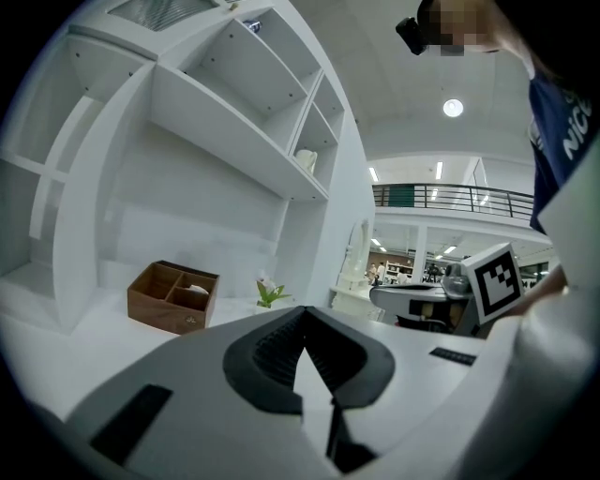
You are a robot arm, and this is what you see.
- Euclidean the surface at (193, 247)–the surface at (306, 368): 19.8 inches
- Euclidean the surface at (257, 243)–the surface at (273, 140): 17.4 inches
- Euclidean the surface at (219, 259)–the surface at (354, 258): 54.1 inches
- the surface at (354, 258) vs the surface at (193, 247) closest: the surface at (193, 247)
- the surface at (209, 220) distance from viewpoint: 18.4 inches
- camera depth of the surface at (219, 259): 19.4 inches
